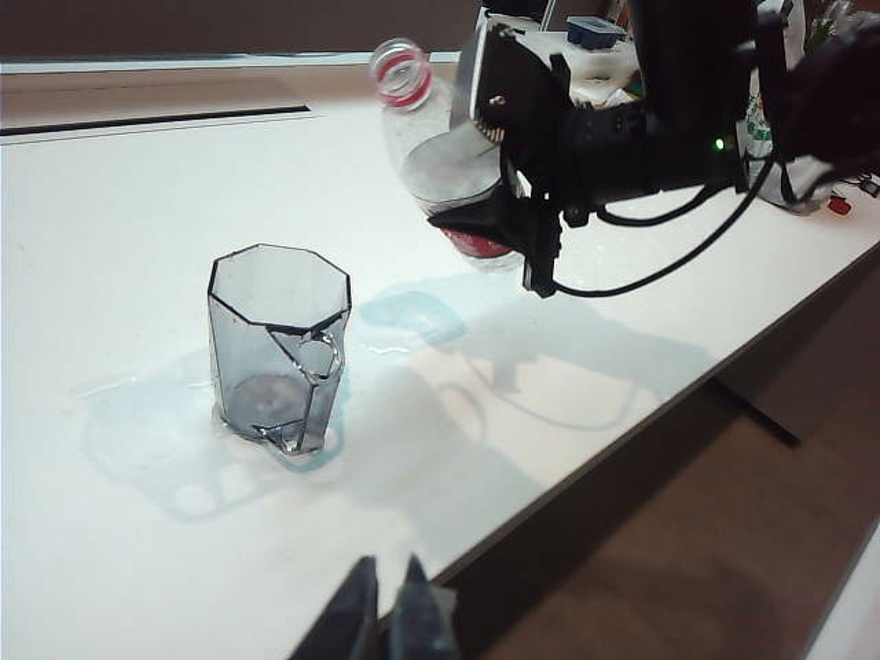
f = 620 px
How far would the fingers have to move in a straight line to touch the bottle @ (x=447, y=168) in millimetres? Just the number.
301
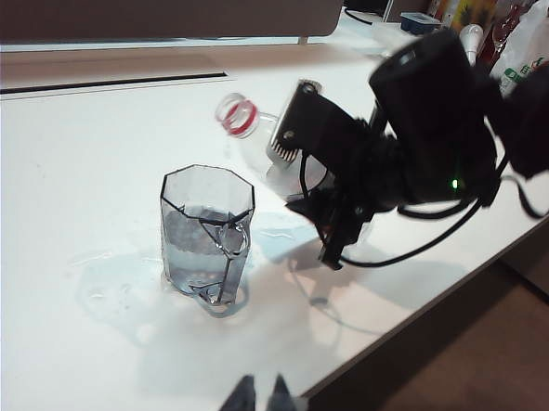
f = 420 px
How far would the fingers have to move in a straight line to touch the bottle @ (x=251, y=125) in millimetres? Just the number.
284
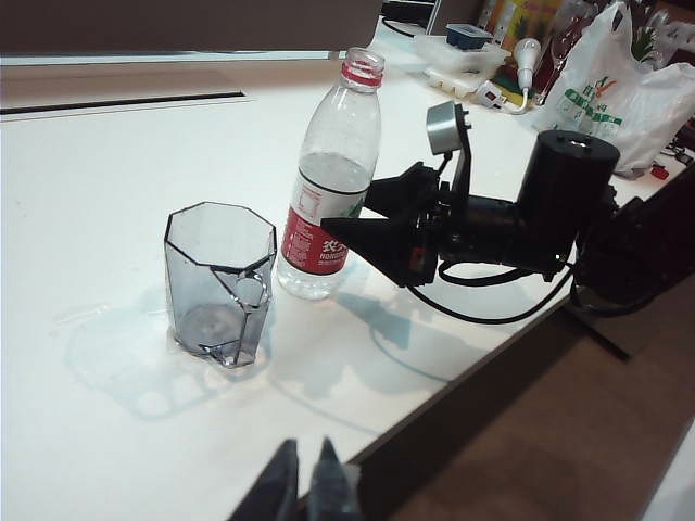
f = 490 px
How far would the fingers have to move in a straight line to touch the bottle @ (x=339, y=154) in millimetres? Just the number.
318
